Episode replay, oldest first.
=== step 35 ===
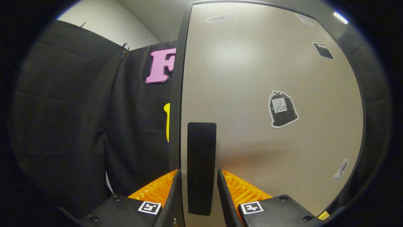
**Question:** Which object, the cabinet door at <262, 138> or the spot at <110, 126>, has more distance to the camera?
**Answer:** Between the spot at <110, 126> and the cabinet door at <262, 138>, the one that lies farther from the camera is the spot at <110, 126>.

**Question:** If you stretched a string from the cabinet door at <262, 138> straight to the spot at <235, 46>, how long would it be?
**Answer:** A straight line from the cabinet door at <262, 138> to the spot at <235, 46> would be 16.5 centimetres long.

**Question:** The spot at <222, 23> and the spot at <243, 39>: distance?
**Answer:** The segment joining the spot at <222, 23> and the spot at <243, 39> has a length of 7.3 centimetres.

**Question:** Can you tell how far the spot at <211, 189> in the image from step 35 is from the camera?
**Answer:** The spot at <211, 189> in the image from step 35 has a depth from the camera of 13.5 centimetres.

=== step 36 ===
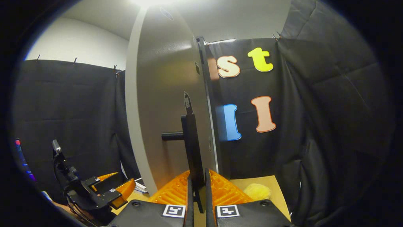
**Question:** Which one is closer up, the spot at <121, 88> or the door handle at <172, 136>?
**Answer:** When the spot at <121, 88> and the door handle at <172, 136> are compared by distance to the camera, the closer is the door handle at <172, 136>.

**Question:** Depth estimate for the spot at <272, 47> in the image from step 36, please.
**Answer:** In camera coordinates, the spot at <272, 47> in the image from step 36 has a depth of 87.9 centimetres.

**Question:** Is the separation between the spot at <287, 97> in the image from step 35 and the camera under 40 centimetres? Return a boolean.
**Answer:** true

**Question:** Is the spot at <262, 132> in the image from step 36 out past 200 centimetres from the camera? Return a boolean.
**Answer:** false

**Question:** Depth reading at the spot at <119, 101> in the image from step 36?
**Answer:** The camera sees the spot at <119, 101> in the image from step 36 at a depth of 116.8 centimetres.

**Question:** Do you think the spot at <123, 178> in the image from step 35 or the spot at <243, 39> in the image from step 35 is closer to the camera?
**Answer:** Looking at the spot at <123, 178> in the image from step 35 and the spot at <243, 39> in the image from step 35, what sits nearer the lens is the spot at <243, 39> in the image from step 35.

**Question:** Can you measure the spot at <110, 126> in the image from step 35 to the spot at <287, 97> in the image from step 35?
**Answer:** The spot at <110, 126> in the image from step 35 and the spot at <287, 97> in the image from step 35 sit about 78.8 centimetres from each other.

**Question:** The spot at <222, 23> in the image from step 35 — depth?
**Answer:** The spot at <222, 23> in the image from step 35 appears at a camera distance of 18.8 centimetres.

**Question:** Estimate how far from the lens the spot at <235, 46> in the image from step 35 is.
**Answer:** The camera is separated from the spot at <235, 46> in the image from step 35 by 17.4 centimetres.

